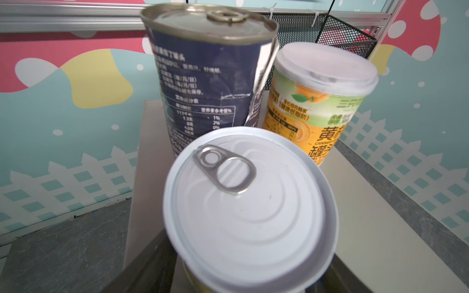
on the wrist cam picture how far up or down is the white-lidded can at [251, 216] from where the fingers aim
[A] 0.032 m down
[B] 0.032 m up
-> [B]
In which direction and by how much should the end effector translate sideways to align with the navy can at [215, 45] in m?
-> 0.009 m left
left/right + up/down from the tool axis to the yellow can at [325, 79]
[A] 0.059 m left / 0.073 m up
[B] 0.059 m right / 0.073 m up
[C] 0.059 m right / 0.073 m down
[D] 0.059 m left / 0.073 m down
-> [B]
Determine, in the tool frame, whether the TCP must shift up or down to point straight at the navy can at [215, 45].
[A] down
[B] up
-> [B]
